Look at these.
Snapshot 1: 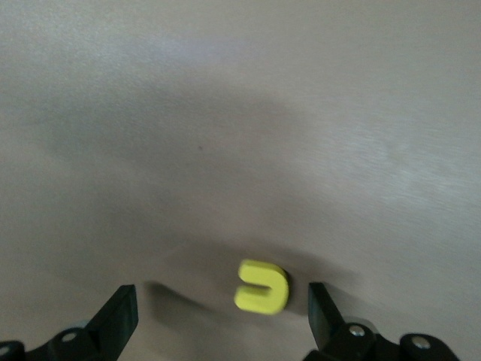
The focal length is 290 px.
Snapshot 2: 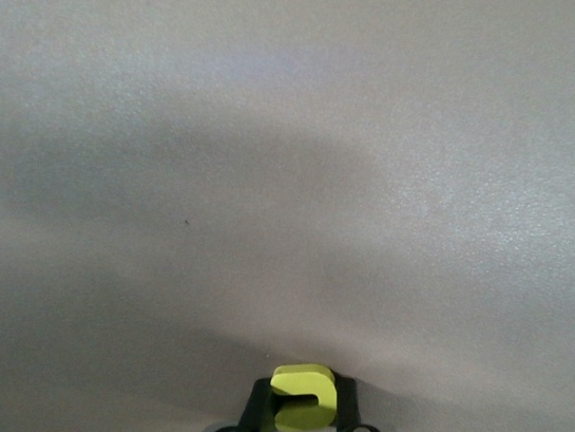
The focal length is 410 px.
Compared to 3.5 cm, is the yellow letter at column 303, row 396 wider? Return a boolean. false
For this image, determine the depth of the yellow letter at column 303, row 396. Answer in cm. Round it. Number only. 15
